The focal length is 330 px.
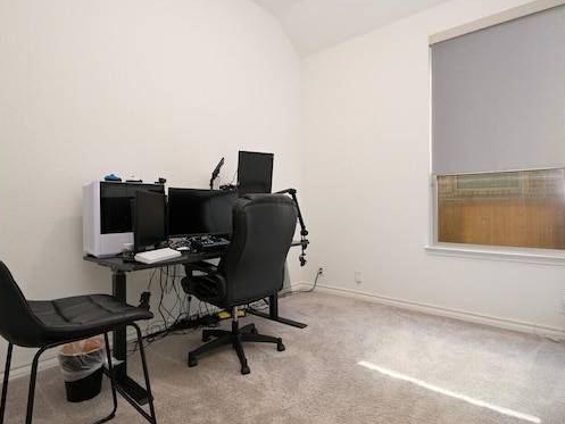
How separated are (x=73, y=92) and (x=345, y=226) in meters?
3.00

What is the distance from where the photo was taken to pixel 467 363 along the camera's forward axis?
229cm

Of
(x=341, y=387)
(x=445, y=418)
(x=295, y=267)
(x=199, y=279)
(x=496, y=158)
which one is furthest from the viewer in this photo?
(x=295, y=267)

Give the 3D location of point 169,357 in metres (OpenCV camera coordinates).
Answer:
(-0.82, 1.06, 2.51)

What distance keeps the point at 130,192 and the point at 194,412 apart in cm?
159

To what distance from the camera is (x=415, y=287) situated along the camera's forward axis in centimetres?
347

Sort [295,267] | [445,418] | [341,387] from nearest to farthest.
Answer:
[445,418] < [341,387] < [295,267]

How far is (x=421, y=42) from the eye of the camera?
336 cm

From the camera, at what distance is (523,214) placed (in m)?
2.88

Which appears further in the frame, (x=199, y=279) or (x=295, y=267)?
(x=295, y=267)

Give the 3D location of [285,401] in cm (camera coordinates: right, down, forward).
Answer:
(2, 107, 190)

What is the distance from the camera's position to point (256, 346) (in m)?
2.64

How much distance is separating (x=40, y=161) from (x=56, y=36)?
0.92 meters

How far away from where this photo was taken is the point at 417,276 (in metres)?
3.45

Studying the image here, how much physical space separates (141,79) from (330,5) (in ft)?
7.42

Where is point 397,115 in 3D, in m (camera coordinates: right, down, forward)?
(1.27, -1.06, 3.56)

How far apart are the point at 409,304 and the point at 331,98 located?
8.62 ft

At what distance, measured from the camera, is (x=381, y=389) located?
2.00 m

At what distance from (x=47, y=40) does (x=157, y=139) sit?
100 cm

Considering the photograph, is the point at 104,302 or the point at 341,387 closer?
the point at 104,302

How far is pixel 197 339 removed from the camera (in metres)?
2.86

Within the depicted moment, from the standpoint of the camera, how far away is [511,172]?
2.91 meters

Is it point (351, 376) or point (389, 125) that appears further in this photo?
point (389, 125)
